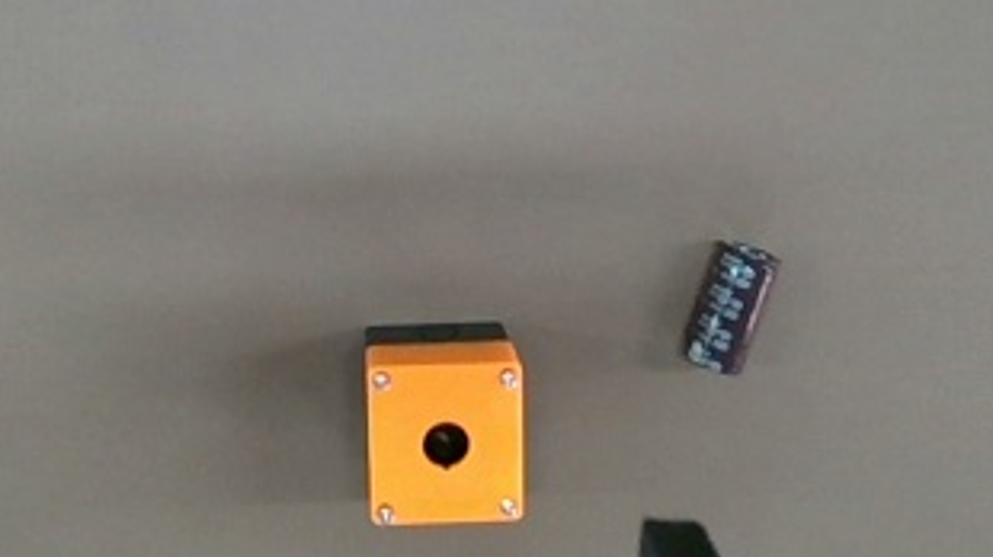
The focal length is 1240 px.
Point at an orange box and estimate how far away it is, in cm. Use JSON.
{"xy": [443, 385], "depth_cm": 57.8}
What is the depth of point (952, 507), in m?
0.656
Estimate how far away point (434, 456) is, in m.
0.586
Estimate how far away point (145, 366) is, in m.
0.635
